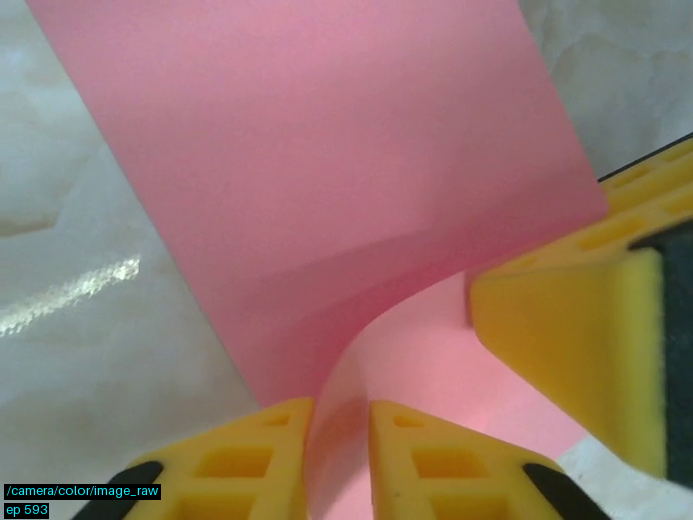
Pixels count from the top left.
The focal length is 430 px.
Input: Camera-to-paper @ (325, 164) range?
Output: About 0.110 m
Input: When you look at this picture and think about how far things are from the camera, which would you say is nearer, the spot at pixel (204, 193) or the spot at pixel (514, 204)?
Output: The spot at pixel (204, 193)
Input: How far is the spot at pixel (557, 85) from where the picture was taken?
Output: About 0.132 m
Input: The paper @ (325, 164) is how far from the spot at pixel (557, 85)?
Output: About 0.081 m
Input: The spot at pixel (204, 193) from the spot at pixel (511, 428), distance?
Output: About 0.114 m
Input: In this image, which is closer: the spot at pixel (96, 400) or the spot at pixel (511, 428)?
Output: The spot at pixel (96, 400)
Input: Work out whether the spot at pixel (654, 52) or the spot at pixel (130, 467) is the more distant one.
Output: The spot at pixel (654, 52)
